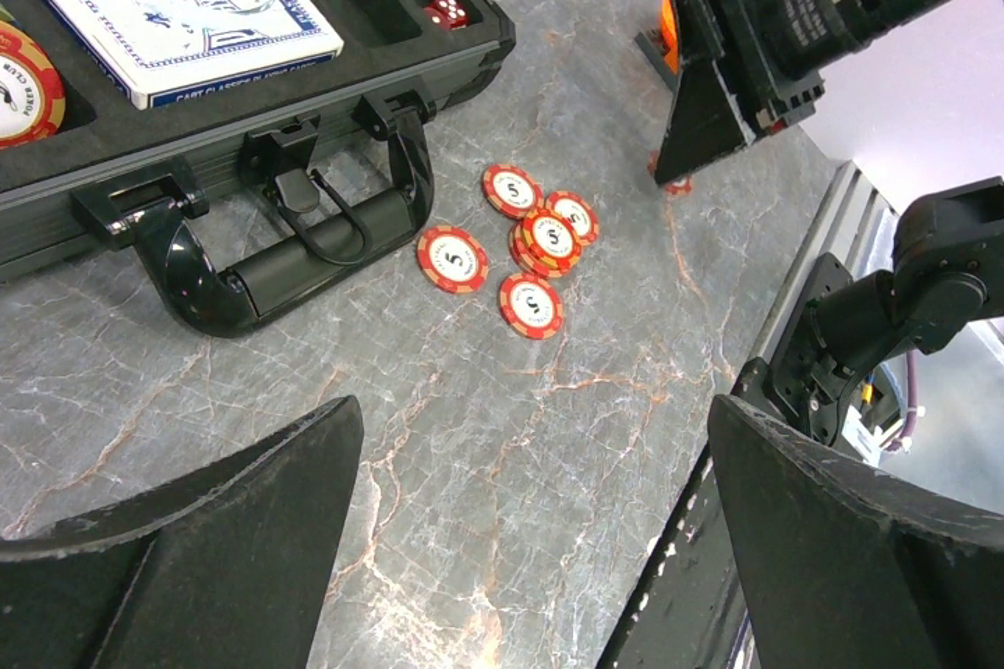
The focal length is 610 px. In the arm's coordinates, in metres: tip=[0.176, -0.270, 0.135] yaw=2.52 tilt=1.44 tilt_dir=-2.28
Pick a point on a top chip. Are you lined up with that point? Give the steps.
Top chip: at (509, 187)
Spot straight below the gripper: (379, 520)
Error right in the image ≈ 0.050 m
Error up in the image ≈ 0.197 m
Image right, in the arm's axes = (cos(yaw), sin(yaw)) = (cos(2.52), sin(2.52)) = (-0.813, 0.582)
Image up, in the arm's axes = (-sin(yaw), cos(yaw)) = (-0.582, -0.813)
Move = error right · image right + error up · image up = 0.050 · (-0.813, 0.582) + 0.197 · (-0.582, -0.813) = (-0.155, -0.131) m
Target = tip + move = (0.176, -0.270) + (-0.155, -0.131) = (0.021, -0.401) m
Distance to move = √((-0.155)² + (-0.131)²) = 0.203 m
Lined up (within 0.02 m)? 0.203 ≥ 0.02, so no
